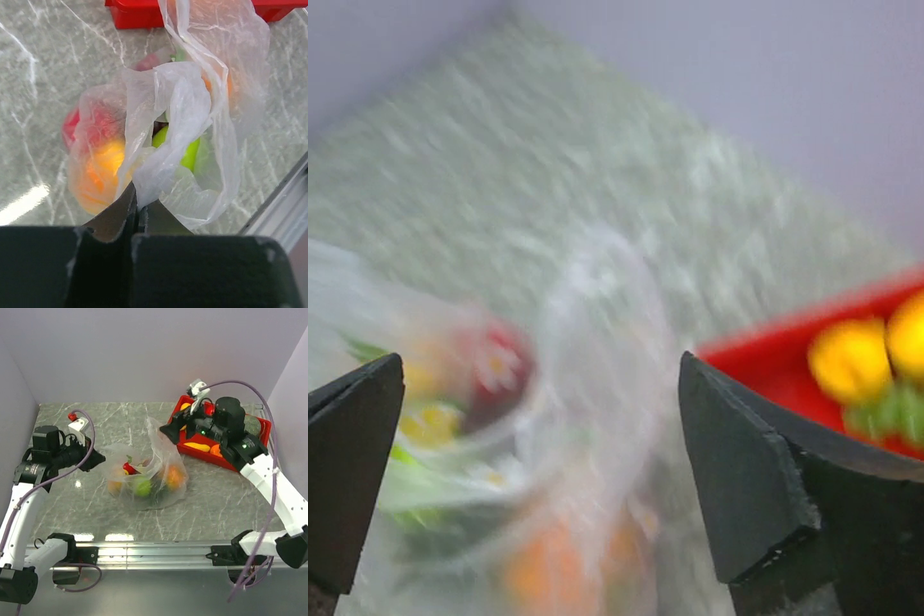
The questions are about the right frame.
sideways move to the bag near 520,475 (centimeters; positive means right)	-1.7
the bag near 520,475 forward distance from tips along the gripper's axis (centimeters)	4.2
